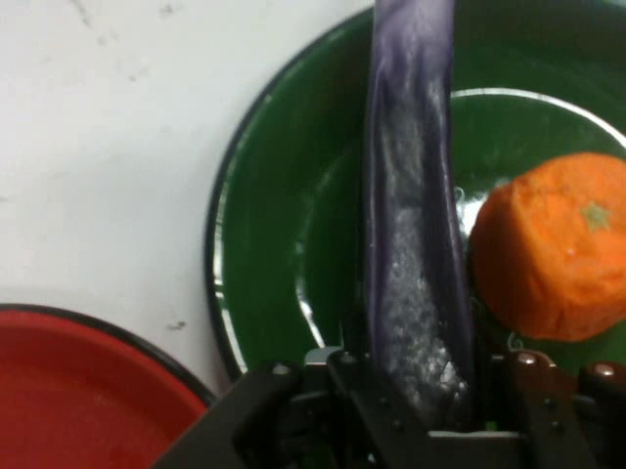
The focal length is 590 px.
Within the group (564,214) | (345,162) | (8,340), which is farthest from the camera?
(345,162)

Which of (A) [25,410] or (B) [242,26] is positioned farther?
(B) [242,26]

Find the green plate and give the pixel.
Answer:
(265, 265)

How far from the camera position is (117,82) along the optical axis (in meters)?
0.306

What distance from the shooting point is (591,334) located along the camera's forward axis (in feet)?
0.720

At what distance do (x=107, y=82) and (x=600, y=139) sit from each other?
239 mm

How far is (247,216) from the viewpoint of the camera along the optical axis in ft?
0.831

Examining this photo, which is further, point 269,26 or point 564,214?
point 269,26

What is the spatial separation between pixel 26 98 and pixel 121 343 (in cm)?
16.6

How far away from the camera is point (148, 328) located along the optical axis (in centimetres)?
26.0

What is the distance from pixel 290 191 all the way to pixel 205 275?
0.053 metres

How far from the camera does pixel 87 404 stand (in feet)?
0.759

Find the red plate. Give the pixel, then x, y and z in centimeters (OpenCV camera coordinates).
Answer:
(79,392), at (-9.0, 6.2, 23.1)

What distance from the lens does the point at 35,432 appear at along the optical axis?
235 millimetres

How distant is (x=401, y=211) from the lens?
0.175m

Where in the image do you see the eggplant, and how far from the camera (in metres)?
[416, 245], 0.173 metres

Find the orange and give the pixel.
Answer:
(553, 245)

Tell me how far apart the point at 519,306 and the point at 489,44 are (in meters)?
0.132

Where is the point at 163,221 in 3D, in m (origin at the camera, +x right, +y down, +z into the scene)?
(-0.070, -0.006, 0.277)

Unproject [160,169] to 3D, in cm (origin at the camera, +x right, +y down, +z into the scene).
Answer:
(-7.4, -3.1, 28.6)

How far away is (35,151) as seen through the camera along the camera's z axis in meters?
0.298
